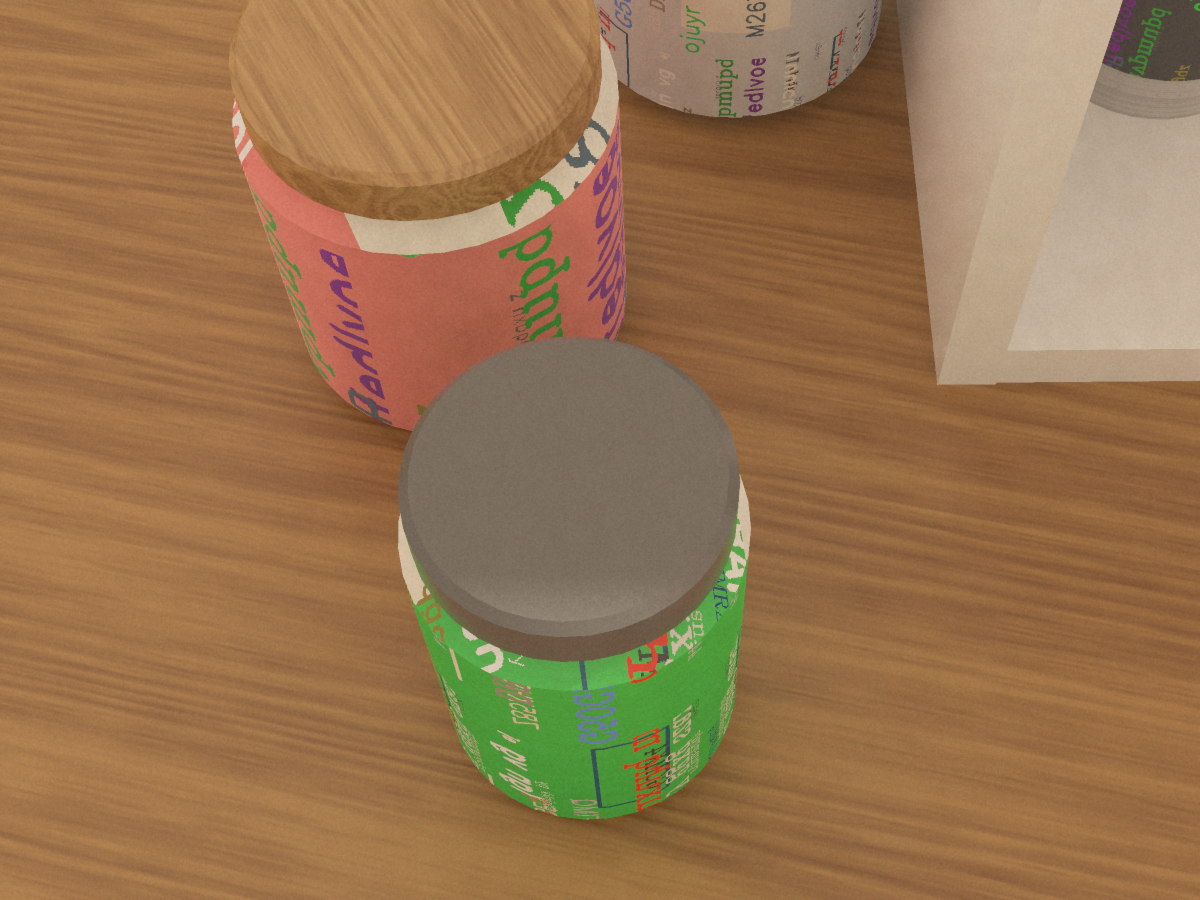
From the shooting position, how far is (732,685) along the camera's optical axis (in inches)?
13.55

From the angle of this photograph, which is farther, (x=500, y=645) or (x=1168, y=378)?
(x=1168, y=378)

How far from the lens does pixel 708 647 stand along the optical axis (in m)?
0.298

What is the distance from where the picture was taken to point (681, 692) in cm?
30.5

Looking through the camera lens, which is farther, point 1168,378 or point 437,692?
point 1168,378

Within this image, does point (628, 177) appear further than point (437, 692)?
Yes

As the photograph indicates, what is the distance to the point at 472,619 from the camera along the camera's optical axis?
278 millimetres

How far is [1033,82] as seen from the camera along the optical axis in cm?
31.6

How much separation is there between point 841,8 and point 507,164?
14.4cm

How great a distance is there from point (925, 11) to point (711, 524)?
0.207 meters

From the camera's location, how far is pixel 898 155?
0.451 m

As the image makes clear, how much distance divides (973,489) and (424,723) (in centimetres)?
14.6

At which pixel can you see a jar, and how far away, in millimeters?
(432, 182), 324 millimeters

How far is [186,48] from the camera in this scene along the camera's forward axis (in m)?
0.481

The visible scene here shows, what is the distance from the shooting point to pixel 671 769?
0.341 meters

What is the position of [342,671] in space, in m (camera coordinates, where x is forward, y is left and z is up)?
(0.380, 0.061, -0.052)

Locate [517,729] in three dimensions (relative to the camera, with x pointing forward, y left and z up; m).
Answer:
(0.310, 0.016, -0.054)

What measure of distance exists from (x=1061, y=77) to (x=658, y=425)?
0.108 meters
